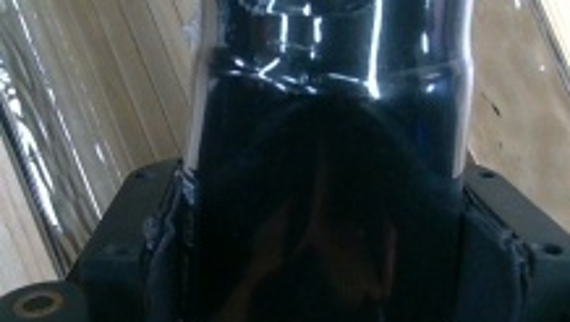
What's the distance to the surface at column 35, row 116 from the camera position in centimetres?
22.2 centimeters.
What's the distance to the glossy black bottle at column 335, row 40 from the camera position in centimetres?
7.2 centimeters.
What's the distance to the surface at column 414, row 40 from the camera position in centimetres?
7.4 centimeters.
What's the distance to the surface at column 521, row 61 from the camera position in centimetres?
24.5 centimeters.
What's the distance to the surface at column 213, row 250 from the camera position in centimetres?
7.9 centimeters.
What's the distance to the surface at column 294, row 147 from the camera position in centimetres?
7.3 centimeters.
checking depth order, the surface at column 35, row 113 or the surface at column 500, row 281 nearer the camera?
The surface at column 500, row 281.
Q: distance between the surface at column 500, row 281 and the glossy black bottle at column 335, row 40 in centimetres?
3.7 centimeters.
